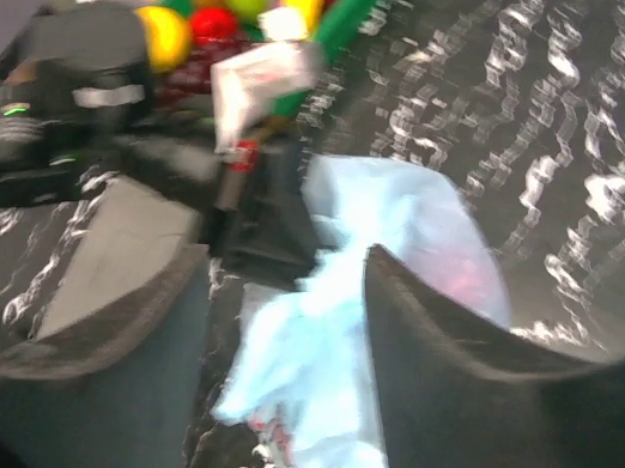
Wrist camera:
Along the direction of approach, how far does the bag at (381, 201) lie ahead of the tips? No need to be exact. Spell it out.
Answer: one hundred thirty-three millimetres
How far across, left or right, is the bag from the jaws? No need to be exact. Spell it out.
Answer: right: sixty-three millimetres
